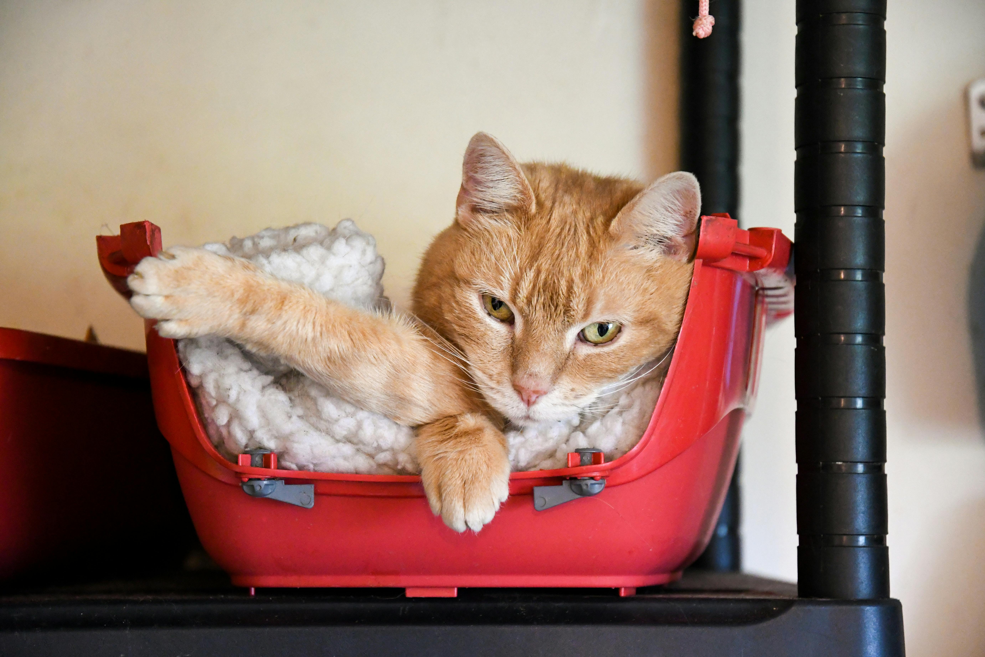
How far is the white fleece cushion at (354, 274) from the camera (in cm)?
93.8
